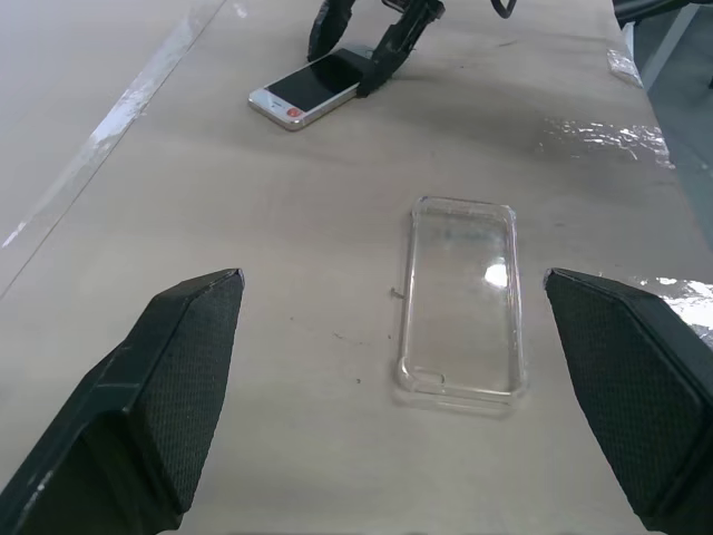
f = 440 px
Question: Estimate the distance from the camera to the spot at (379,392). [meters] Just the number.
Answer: 0.19

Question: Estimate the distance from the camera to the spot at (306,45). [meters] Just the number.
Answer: 0.36

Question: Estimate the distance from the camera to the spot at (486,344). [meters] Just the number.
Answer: 0.21

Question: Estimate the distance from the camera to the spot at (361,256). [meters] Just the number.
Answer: 0.24

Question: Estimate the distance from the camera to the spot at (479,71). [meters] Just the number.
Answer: 0.35

